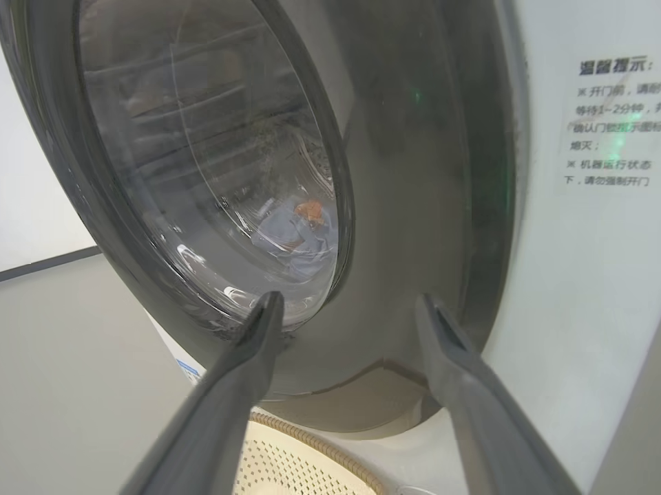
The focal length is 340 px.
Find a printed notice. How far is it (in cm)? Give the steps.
Position in the image: (619, 98)
Endpoints: (610, 191), (626, 54)
Size in the image = √((626 − 610)² + (191 − 54)²) = 138 px
Real size ≈ 4.7 cm
Depth = focal length × real size ÷ size in the image = 340 × 4.7 ÷ 138 = 11.6 cm
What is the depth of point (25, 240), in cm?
128.7
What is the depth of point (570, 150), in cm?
12.6
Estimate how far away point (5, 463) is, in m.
0.570
